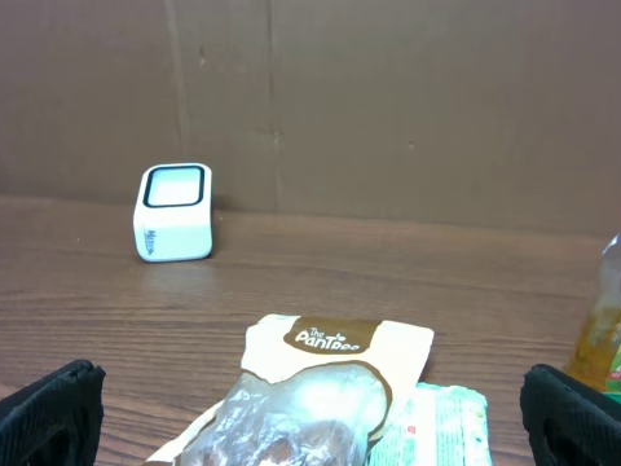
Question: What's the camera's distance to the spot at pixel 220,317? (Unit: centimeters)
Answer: 41.8 cm

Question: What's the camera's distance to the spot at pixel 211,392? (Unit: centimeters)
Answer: 33.0 cm

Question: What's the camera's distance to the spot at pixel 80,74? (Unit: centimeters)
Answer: 62.9 cm

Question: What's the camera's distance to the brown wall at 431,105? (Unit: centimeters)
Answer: 54.4 cm

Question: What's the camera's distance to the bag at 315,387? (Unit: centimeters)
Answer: 27.8 cm

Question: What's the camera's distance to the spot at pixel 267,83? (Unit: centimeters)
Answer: 57.6 cm

